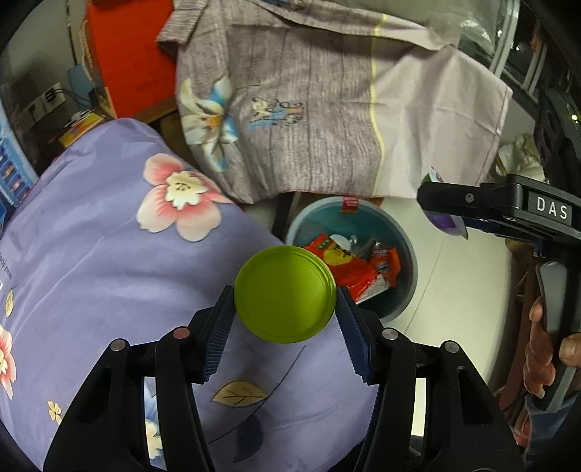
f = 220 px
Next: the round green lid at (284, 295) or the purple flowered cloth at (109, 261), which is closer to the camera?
the round green lid
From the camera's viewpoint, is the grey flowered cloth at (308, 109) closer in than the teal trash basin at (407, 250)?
no
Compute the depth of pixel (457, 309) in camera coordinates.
73.0cm
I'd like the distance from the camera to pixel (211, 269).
23.4cm
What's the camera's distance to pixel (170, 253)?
24.1cm
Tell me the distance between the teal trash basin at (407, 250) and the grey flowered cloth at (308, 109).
36.1cm
